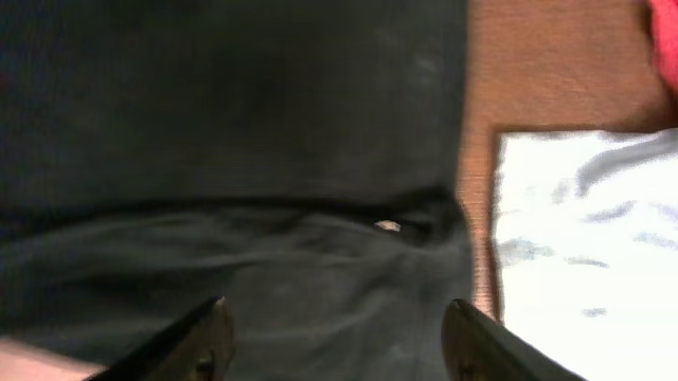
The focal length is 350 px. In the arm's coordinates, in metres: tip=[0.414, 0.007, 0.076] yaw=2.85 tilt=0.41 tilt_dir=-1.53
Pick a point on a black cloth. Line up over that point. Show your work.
Black cloth: pixel (229, 128)
Spot straight below the gripper: (359, 249)
Gap right in the image ≈ -0.071 m
Gap up in the image ≈ 0.064 m
Image right, in the arm's axes = (cos(yaw), sin(yaw)) = (cos(2.85), sin(2.85)) = (-0.958, 0.287)
Image up, in the arm's axes = (-sin(yaw), cos(yaw)) = (-0.287, -0.958)
Move = gap right × image right + gap up × image up = -0.071 × (-0.958, 0.287) + 0.064 × (-0.287, -0.958) = (0.050, -0.082) m
Target = tip + move = (0.414, 0.007) + (0.050, -0.082) = (0.464, -0.075) m
Length of the move = √(0.050² + (-0.082)²) = 0.096 m
Lined up before the move (within 0.02 m)? 0.096 ≥ 0.02, so no
